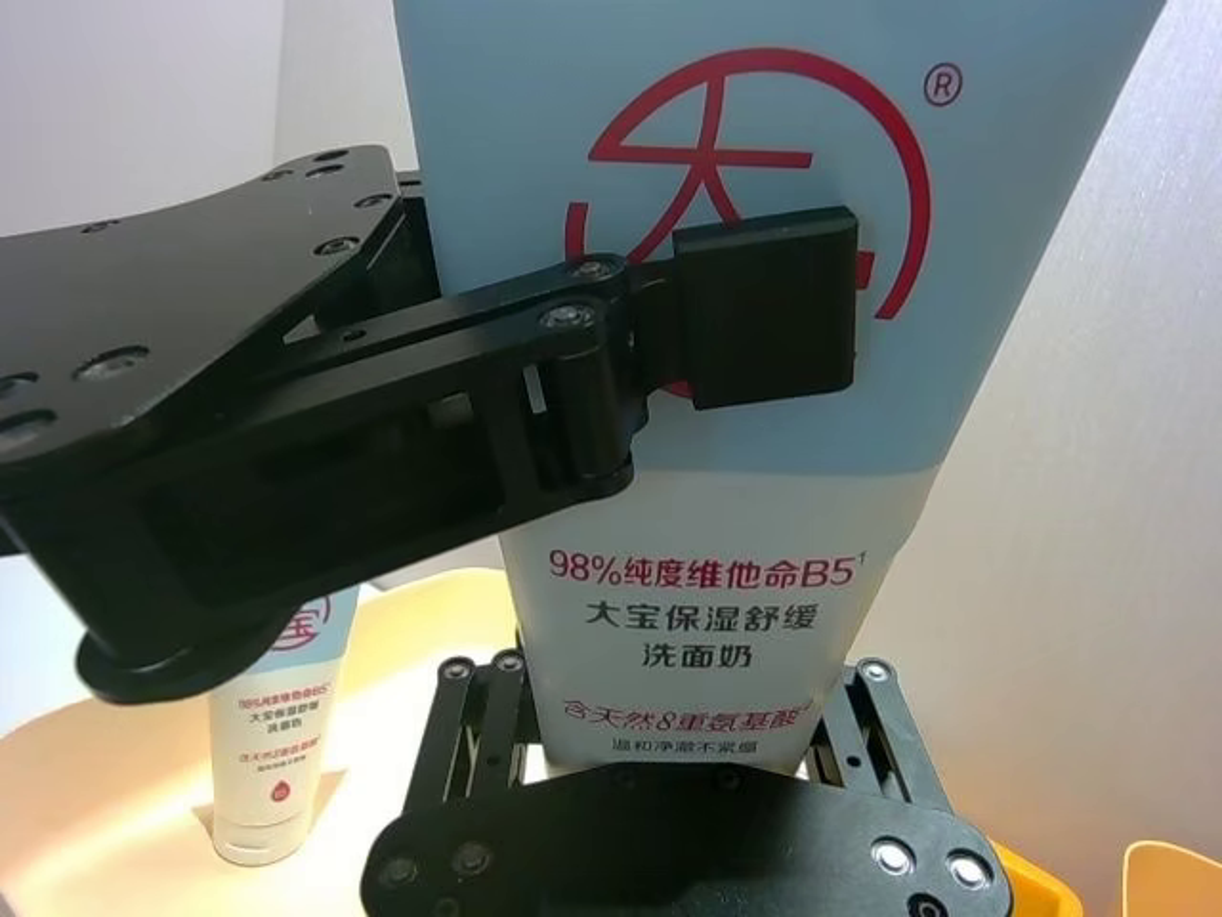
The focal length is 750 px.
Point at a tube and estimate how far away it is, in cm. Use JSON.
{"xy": [270, 715], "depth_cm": 35.4}
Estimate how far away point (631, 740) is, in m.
0.13
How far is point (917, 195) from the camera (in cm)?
7.2
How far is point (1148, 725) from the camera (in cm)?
36.2
